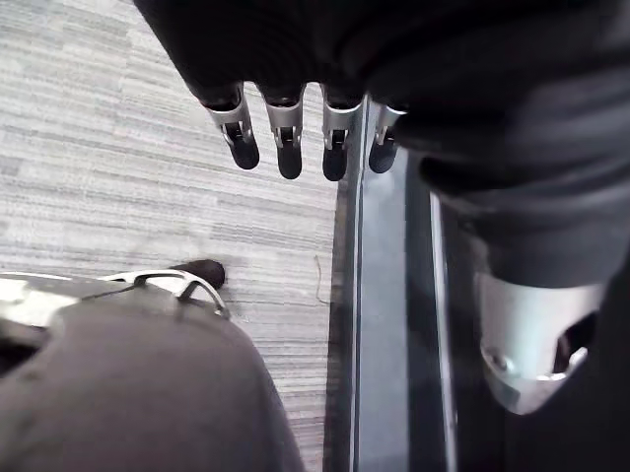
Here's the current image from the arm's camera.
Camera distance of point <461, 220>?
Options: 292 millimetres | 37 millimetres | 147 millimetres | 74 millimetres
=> 74 millimetres
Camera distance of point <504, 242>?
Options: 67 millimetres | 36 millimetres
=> 67 millimetres
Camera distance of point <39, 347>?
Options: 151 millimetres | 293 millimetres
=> 151 millimetres
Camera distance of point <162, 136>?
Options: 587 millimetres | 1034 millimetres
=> 587 millimetres
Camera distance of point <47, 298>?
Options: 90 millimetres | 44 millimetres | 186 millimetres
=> 186 millimetres
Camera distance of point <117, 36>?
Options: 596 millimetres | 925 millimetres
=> 596 millimetres
